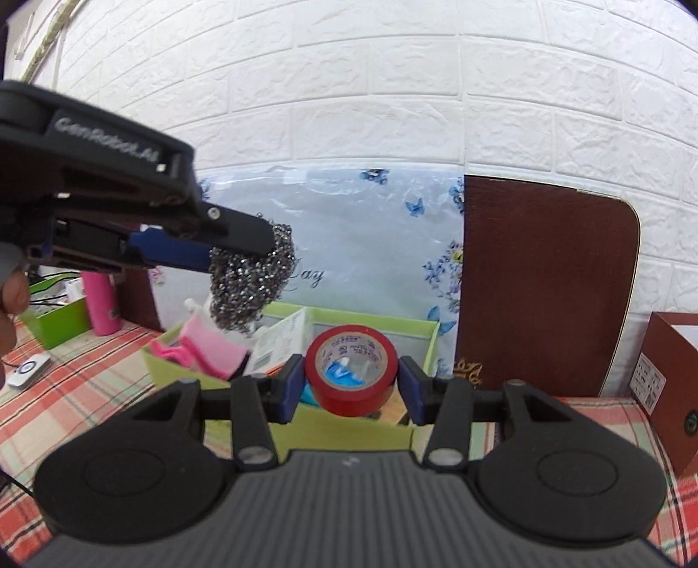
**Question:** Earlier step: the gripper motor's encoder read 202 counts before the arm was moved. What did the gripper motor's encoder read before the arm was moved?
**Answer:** The encoder read 202 counts.

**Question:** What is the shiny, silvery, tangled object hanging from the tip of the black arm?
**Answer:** A steel wool scourer

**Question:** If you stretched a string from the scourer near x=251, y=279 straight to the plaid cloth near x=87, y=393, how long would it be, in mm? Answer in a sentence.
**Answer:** Going straight from the scourer near x=251, y=279 to the plaid cloth near x=87, y=393 covers 391 mm.

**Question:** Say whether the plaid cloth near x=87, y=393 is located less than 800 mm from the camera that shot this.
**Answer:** Yes

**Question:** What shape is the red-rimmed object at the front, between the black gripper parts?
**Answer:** The red-rimmed object is round, like a disc.

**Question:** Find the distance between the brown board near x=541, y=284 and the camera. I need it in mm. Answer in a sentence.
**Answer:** The camera sees the brown board near x=541, y=284 at a depth of 301 mm.

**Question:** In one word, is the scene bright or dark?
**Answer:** Bright

